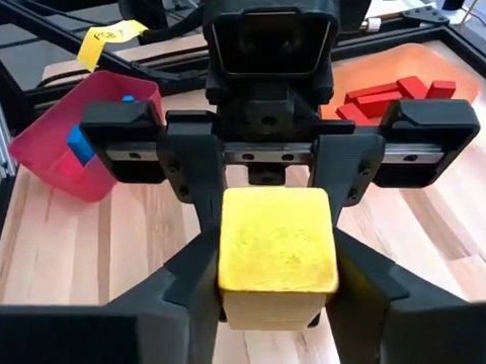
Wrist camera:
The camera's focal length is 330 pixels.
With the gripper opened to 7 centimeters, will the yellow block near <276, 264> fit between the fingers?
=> Yes
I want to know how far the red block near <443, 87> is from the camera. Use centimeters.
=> 39.6 centimeters
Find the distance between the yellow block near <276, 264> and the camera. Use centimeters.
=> 8.4 centimeters
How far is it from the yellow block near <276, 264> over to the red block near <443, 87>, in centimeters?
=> 42.0 centimeters
